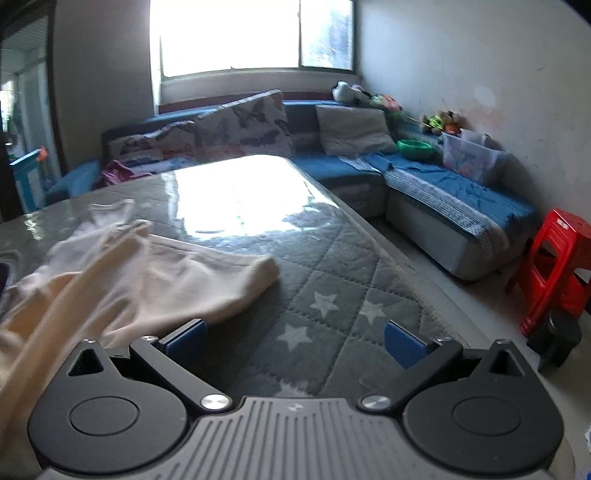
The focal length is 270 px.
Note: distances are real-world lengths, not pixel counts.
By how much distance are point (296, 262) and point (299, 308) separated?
6.0 centimetres

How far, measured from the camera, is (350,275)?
0.803ft

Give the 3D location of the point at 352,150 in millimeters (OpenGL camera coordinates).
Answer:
(400, 735, -1799)

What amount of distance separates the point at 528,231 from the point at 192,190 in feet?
5.318

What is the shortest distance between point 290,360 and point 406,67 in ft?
8.491

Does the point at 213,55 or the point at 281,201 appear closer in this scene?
the point at 281,201

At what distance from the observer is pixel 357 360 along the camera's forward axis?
0.561ft

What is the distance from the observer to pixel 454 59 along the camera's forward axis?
4.516 ft

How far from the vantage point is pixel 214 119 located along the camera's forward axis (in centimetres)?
155.3

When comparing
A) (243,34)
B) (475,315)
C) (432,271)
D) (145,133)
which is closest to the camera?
(475,315)

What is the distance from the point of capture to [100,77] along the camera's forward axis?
1.206m

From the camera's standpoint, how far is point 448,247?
3.946 feet

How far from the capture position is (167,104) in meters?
1.743

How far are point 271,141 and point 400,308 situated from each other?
1.720 meters

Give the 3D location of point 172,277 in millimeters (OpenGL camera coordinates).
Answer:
(-106, -19, -220)

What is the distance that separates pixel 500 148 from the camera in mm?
1339

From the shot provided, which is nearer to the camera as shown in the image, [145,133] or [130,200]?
[130,200]

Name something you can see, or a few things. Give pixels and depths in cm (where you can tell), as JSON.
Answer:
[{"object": "red stool", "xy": [554, 266]}, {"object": "star-patterned table cover", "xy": [332, 280], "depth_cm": 23.8}, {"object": "garment", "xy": [147, 273]}]
